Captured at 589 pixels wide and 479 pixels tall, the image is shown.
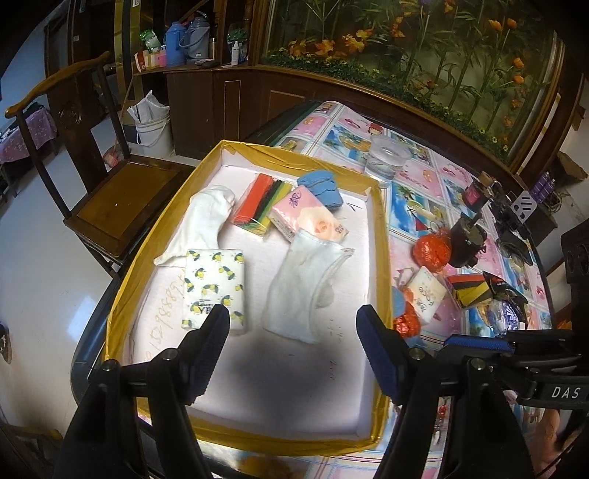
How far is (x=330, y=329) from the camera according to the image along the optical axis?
20.9 centimetres

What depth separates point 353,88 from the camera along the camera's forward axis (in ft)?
3.300

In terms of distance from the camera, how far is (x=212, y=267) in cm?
19.0

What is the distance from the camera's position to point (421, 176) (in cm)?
43.6

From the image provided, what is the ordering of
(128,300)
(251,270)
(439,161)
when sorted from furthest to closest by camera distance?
(439,161) → (251,270) → (128,300)

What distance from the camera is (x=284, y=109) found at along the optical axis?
124.9 cm

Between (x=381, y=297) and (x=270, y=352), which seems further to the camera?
(x=381, y=297)

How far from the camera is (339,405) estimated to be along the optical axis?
0.166m

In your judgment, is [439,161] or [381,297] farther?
[439,161]

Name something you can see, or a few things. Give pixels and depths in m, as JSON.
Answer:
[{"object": "lemon-print pack", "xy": [215, 283], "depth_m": 0.184}, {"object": "yellow-rimmed tray", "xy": [162, 217], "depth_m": 0.197}]

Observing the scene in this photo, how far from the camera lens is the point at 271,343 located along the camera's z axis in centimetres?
19.2

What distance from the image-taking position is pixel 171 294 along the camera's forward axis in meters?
0.194

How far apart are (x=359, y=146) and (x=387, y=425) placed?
50.3 cm

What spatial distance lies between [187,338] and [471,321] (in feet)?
1.131

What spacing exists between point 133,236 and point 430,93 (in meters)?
1.582

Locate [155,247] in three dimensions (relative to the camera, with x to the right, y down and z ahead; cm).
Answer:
(-13.6, 0.0, 19.3)

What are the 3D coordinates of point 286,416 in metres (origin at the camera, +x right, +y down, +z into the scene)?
(-0.006, 0.145, 0.155)

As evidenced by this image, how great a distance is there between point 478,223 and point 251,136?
53.5 cm
